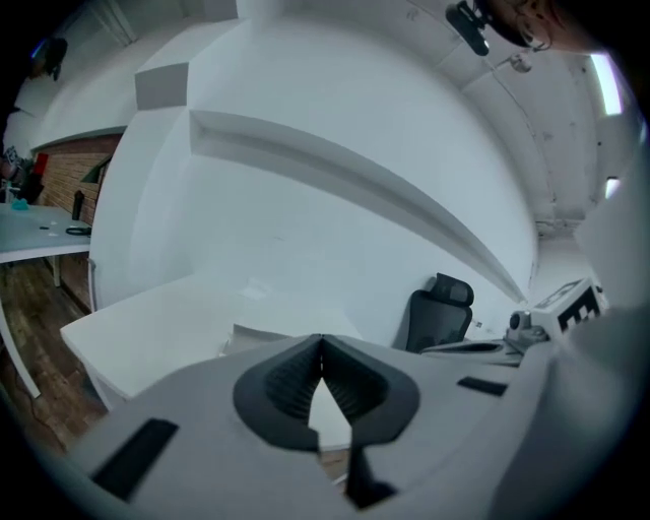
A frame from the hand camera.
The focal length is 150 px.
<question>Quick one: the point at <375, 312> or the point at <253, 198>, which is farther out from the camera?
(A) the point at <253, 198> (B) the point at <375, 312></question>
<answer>(B) the point at <375, 312></answer>
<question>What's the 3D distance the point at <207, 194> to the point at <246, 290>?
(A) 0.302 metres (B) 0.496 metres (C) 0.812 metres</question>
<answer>(B) 0.496 metres</answer>
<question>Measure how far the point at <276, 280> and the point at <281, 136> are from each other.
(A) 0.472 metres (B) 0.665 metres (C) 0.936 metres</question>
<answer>(B) 0.665 metres</answer>
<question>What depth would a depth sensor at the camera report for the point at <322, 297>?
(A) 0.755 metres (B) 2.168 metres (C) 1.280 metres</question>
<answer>(A) 0.755 metres</answer>
